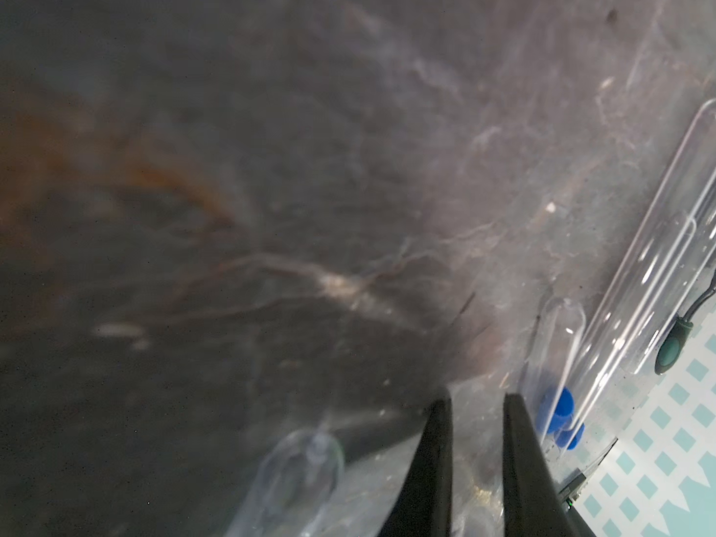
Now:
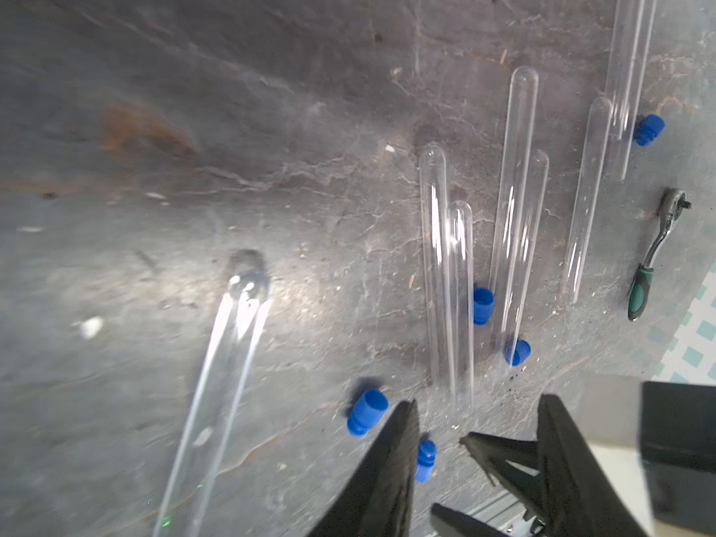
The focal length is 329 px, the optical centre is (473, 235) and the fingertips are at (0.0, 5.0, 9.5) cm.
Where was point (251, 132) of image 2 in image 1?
[359, 186]
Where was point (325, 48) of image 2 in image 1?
[537, 20]
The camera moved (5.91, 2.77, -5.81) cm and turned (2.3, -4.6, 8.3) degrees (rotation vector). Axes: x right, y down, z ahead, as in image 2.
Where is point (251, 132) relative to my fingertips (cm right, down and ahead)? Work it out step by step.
Match in image 1: (359, 186)
Lens distortion: small
Without the rotation = (359, 186) rotated by (-2.3, 4.6, -8.3) degrees = (383, 215)
Shift in x = 383 − 251 = 132 px
Pixels from centre = 383 − 473 = -90 px
Depth = (focal length × move right − pixels from centre × move ahead) / shift = (329 × 5.91 − (-90) × (-5.81)) / 132 = (1944.39 − 522.9) / 132 = 1421.49 / 132 = 10.8 cm
Right of the camera ≈ -7.3 cm
Down from the camera ≈ -3.2 cm
Offset = (right, down, depth) − fingertips = (-7.3, -3.2, 10.8) − (0.0, 5.0, 9.5) = (-7.3, -8.2, 1.3) cm
Would closing now pinch that exact spot? no
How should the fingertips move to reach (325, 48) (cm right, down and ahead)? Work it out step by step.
Match in image 1: (537, 20)
Lens distortion: small
Without the rotation = (537, 20) rotated by (-2.3, 4.6, -8.3) degrees = (532, 27)
Shift in x = 532 − 325 = 207 px
Pixels from centre = 532 − 473 = 59 px
Depth = (focal length × move right − pixels from centre × move ahead) / shift = (329 × 5.91 − 59 × (-5.81)) / 207 = (1944.39 − (-342.79)) / 207 = 2287.18 / 207 = 11.0 cm
Right of the camera ≈ -5.0 cm
Down from the camera ≈ -5.9 cm
Offset = (right, down, depth) − fingertips = (-5.0, -5.9, 11.0) − (0.0, 5.0, 9.5) = (-5.0, -10.9, 1.5) cm
Would closing now pinch that exact spot? no
